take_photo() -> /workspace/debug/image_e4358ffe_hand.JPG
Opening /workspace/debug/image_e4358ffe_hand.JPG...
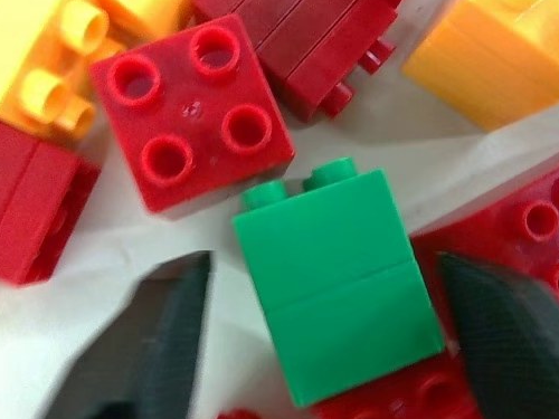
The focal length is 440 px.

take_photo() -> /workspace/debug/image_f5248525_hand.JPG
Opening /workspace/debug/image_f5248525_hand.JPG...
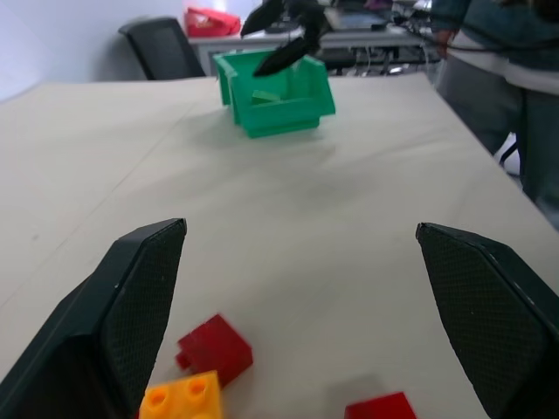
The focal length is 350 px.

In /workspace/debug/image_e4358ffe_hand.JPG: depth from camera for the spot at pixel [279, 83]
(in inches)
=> It's 4.1 inches away.
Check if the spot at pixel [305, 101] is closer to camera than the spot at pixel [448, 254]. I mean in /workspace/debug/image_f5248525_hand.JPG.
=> no
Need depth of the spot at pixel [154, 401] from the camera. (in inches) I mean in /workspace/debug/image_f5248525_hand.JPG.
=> Roughly 5.6 inches from the viewpoint.
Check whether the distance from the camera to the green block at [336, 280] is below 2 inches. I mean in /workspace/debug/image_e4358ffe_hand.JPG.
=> no
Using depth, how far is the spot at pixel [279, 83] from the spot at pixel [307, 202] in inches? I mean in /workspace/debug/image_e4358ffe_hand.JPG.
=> Roughly 1.3 inches.
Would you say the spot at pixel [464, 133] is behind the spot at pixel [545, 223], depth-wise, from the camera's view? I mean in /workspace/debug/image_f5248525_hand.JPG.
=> yes
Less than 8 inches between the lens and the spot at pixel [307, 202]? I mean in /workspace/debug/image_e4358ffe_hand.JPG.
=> yes
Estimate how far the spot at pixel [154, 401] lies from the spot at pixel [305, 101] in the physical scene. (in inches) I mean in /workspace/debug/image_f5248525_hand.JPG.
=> Approximately 15.0 inches.
